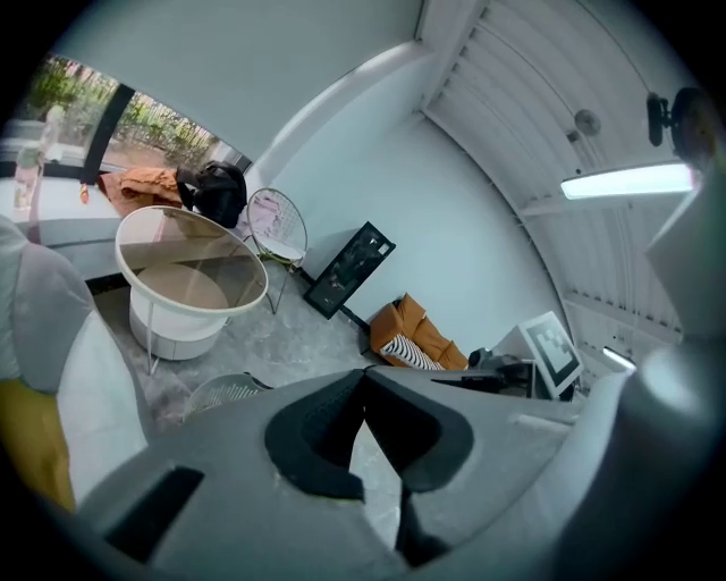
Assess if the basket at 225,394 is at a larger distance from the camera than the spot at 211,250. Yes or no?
no
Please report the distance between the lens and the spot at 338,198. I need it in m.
Looks like 1.964 metres.
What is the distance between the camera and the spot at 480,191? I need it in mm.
The depth is 1948 millimetres.
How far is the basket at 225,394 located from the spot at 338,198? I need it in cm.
They're about 211.3 centimetres apart.
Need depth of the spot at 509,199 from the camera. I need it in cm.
I'd say 183.4 centimetres.
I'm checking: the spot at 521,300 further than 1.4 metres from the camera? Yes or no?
yes
